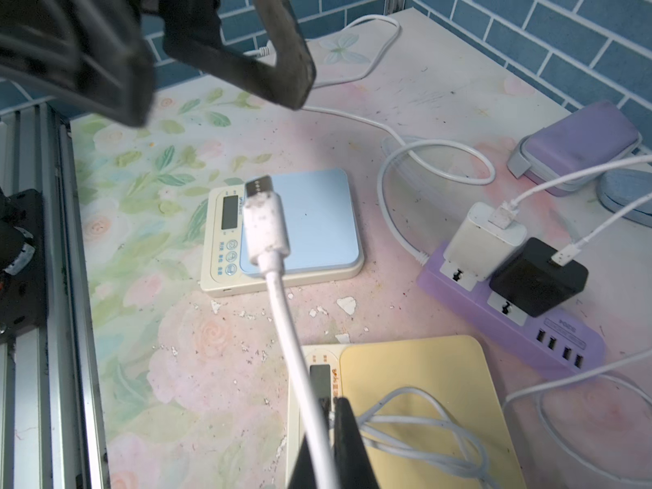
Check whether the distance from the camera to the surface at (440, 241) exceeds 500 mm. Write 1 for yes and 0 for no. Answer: 0
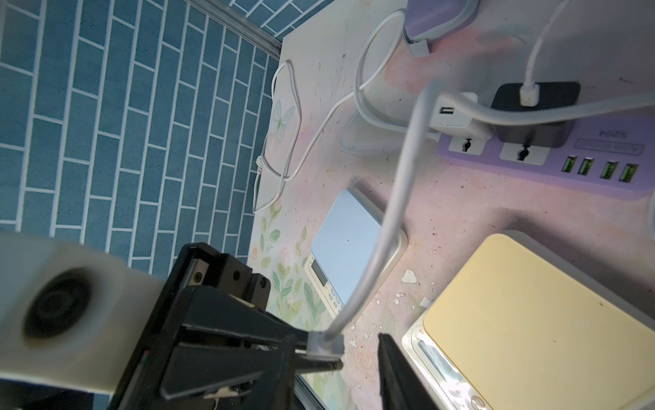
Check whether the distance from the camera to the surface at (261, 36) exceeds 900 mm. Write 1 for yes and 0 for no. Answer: 0
